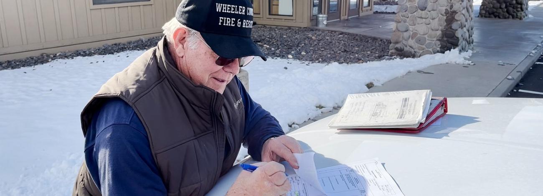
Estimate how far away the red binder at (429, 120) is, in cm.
202.8
